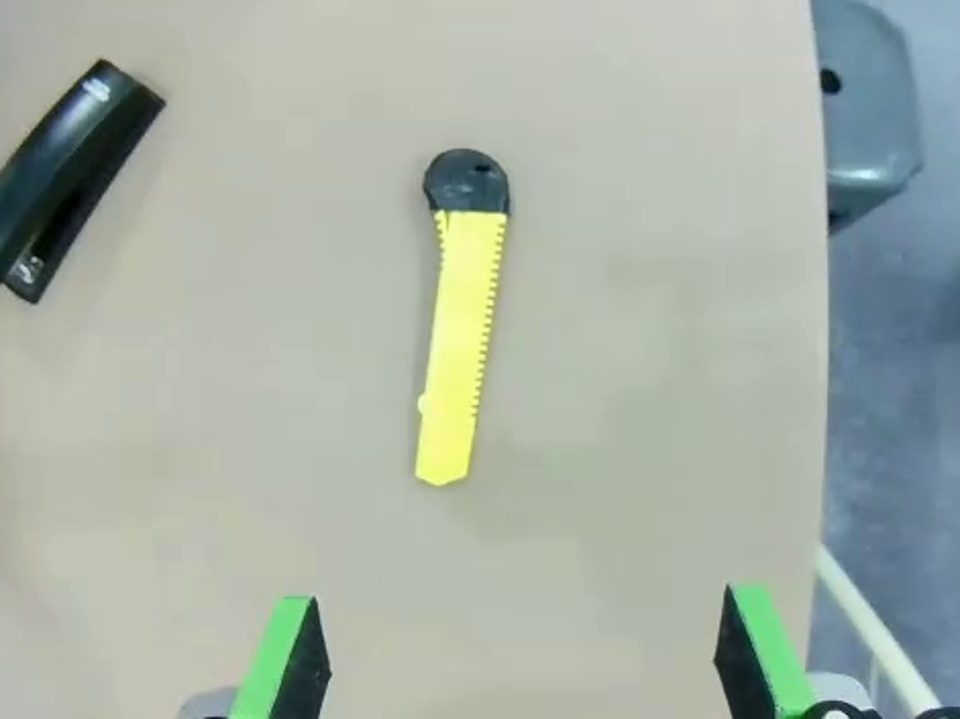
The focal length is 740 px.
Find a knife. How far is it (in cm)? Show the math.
Position in the image: (455, 324)
Edges: (458, 482), (468, 150)
Apparent span = √((468 − 458)² + (482 − 150)²) = 332 px
Real span ≈ 14.5 cm
Depth = focal length × real span ÷ apparent span = 740 × 14.5 ÷ 332 = 32.3 cm
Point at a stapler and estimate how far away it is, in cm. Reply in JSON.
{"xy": [56, 178], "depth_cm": 26.7}
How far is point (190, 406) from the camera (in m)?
0.321
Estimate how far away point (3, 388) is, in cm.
31.4
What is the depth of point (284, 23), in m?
0.309
